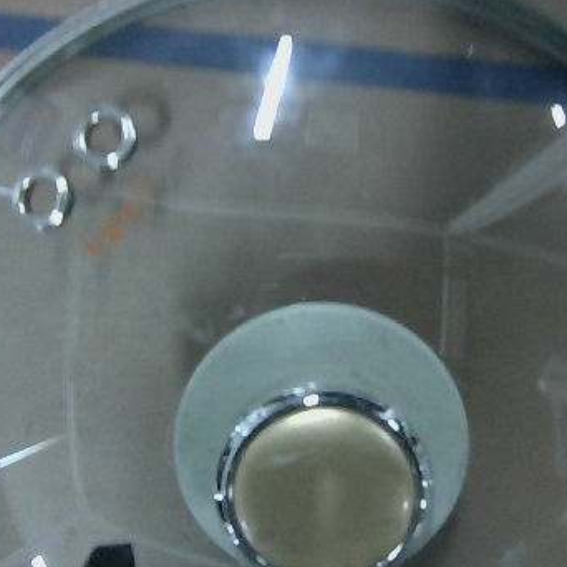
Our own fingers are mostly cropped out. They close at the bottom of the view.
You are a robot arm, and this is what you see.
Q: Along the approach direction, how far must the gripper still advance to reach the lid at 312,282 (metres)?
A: 0.059
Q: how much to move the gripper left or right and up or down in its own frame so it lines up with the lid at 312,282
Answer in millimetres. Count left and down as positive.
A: 10, -52
